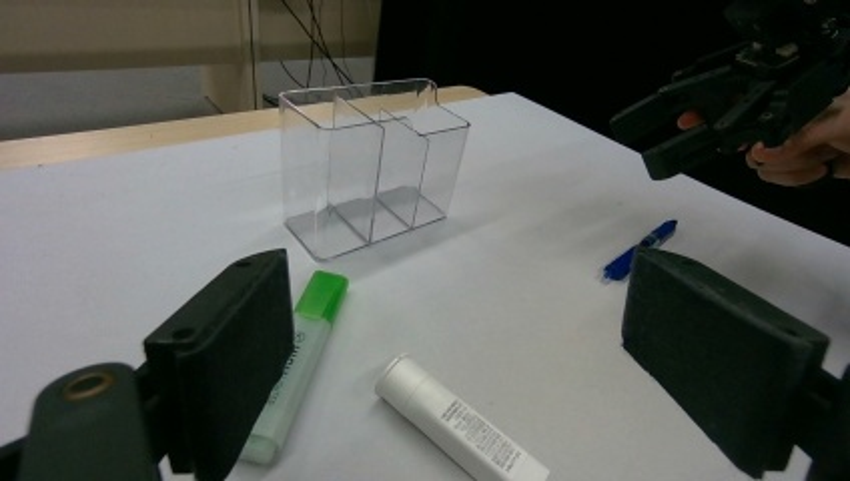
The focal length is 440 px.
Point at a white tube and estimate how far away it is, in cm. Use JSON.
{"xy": [476, 445], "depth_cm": 19.6}
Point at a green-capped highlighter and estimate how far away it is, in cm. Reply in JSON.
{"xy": [317, 307], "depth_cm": 25.5}
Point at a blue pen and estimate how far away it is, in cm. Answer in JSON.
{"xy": [614, 271], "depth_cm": 34.5}
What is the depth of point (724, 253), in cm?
40.9
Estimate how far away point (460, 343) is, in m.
0.269
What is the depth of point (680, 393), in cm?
8.5
